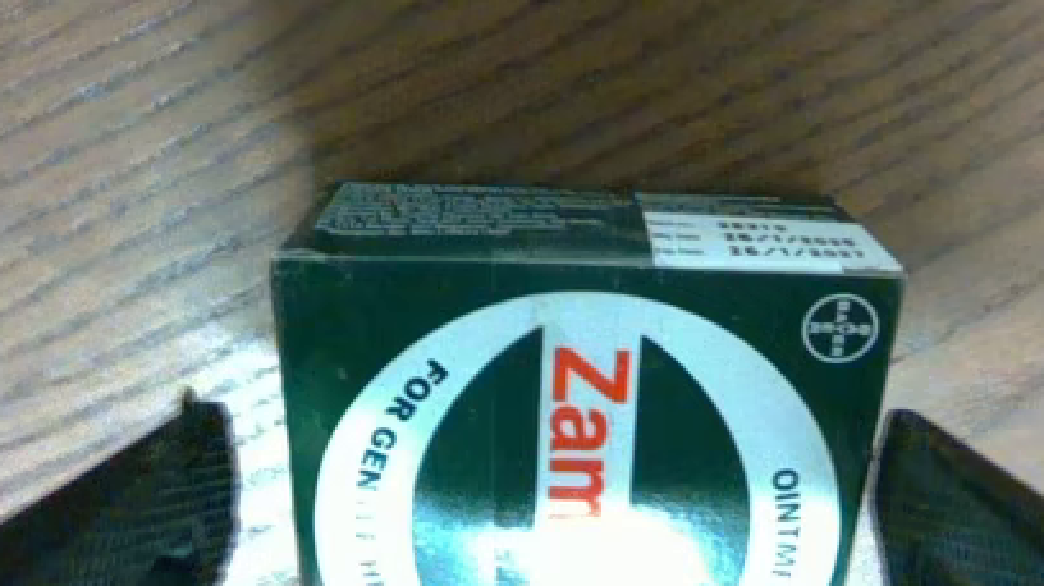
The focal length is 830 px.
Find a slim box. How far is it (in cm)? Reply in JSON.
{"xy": [587, 364], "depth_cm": 7.7}
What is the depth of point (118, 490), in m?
0.07
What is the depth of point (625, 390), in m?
0.08
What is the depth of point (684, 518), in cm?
8.1
